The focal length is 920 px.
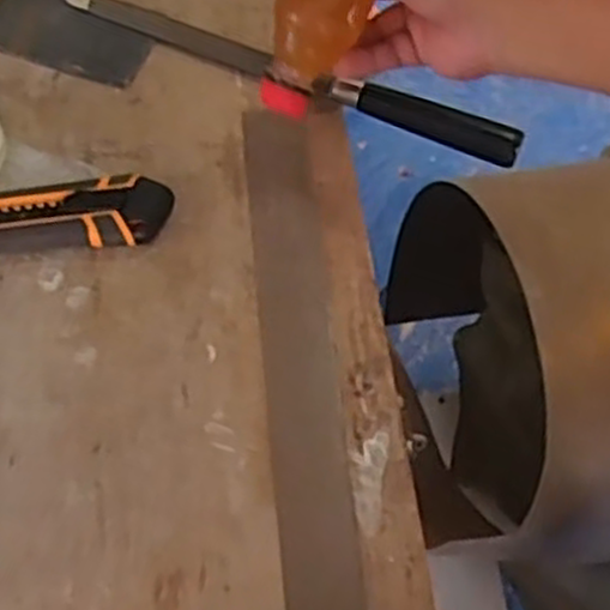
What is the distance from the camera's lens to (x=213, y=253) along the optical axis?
0.559 metres

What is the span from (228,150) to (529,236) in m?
0.252

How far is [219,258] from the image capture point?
559 mm

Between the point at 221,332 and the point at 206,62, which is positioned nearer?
the point at 221,332

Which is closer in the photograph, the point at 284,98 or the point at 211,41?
the point at 284,98

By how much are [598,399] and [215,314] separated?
1.043 ft

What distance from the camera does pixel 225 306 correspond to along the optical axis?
54.7 cm

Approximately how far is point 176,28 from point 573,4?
11.59 inches

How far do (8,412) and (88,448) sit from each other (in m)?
0.049

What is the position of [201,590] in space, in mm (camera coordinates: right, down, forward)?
(-53, 146, 473)

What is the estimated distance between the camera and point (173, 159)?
0.592 metres

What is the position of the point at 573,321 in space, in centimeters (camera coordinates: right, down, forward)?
(20.3, 1.3, 69.7)

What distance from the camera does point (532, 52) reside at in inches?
18.40

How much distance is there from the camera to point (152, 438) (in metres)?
0.506

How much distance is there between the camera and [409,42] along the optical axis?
1.787ft

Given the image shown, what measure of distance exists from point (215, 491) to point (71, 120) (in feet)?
0.875

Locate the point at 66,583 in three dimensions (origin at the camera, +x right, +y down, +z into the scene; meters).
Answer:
(-0.122, 0.142, 0.472)

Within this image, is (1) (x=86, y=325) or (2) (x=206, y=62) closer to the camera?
(1) (x=86, y=325)

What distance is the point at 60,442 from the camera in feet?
1.652

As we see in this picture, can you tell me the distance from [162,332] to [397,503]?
0.545ft

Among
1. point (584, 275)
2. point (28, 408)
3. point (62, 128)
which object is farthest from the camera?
point (584, 275)

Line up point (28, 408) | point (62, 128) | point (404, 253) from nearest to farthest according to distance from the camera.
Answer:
point (28, 408)
point (62, 128)
point (404, 253)

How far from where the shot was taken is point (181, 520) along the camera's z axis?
1.602ft
